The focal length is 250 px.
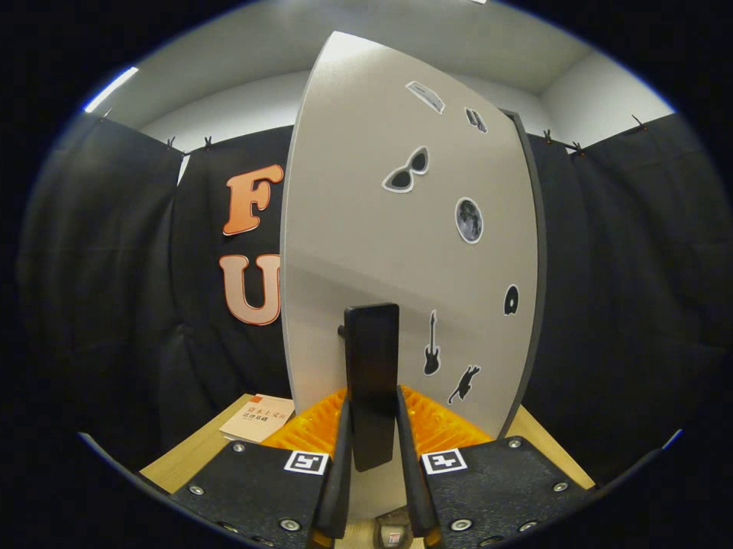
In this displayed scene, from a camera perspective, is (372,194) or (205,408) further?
(205,408)

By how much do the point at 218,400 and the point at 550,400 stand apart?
1.63 metres

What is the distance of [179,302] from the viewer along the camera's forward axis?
3.219 ft

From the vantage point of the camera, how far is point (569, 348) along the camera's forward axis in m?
0.78

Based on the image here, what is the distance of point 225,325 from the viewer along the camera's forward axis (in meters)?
0.98

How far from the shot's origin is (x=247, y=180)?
980 millimetres

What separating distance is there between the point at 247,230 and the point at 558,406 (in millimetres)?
1701

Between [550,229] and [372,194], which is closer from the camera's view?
[372,194]

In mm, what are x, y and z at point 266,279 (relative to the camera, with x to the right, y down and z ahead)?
(-392, 20, 931)

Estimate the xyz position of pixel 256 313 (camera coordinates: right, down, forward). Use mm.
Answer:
(-446, 175, 937)

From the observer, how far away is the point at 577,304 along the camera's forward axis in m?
0.79

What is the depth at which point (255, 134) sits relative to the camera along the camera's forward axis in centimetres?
100.2

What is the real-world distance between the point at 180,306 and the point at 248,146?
974 millimetres

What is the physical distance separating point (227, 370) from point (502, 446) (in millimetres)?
1231

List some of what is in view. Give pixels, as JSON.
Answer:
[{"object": "bench", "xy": [185, 466]}]

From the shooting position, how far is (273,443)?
0.08 m

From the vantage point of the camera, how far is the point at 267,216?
0.96m
